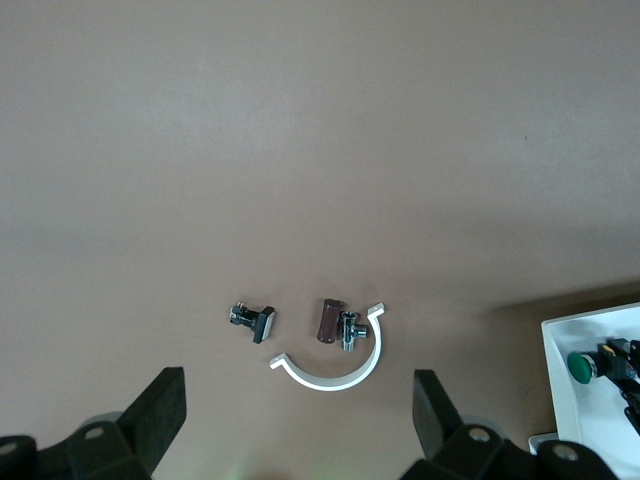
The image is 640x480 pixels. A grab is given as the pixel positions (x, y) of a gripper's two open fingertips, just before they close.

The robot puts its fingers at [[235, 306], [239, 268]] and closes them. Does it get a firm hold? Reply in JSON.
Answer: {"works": false, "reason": "finger_hits_object"}

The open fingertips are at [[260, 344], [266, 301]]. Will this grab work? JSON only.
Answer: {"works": true}

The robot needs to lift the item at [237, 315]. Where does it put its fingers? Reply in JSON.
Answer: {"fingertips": [[250, 341], [253, 305]]}

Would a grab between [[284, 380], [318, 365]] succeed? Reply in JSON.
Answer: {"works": true}

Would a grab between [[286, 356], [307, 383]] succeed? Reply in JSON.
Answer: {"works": false, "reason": "finger_hits_object"}

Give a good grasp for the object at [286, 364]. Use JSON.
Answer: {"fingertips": [[356, 353], [371, 383]]}

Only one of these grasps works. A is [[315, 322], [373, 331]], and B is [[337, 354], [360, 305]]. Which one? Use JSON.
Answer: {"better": "B", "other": "blocked"}

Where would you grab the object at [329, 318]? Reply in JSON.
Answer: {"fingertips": [[316, 306], [359, 344]]}

